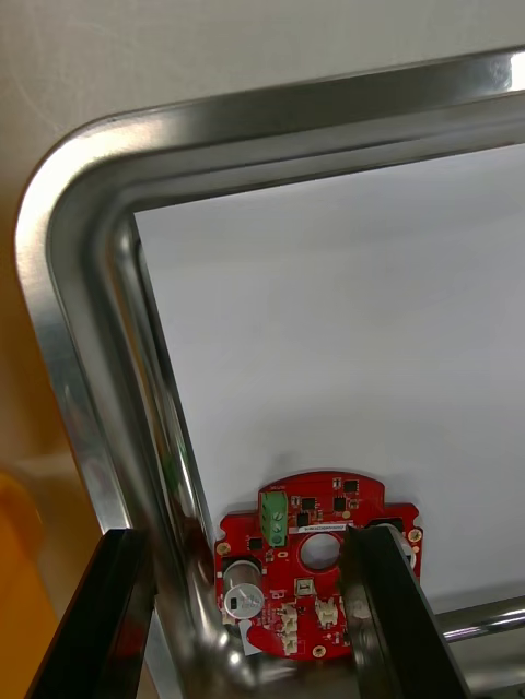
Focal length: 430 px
- What is the distance between the camera and the round red circuit board at pixel (313,563) in centimetres? Number only.
= 18.9
- The metal tray at pixel (81,362) is how far from the camera in centimetres? Number only.
= 13.0
- What distance separates the spot at (103,513) from the camera in centimetres? Number only.
= 14.4
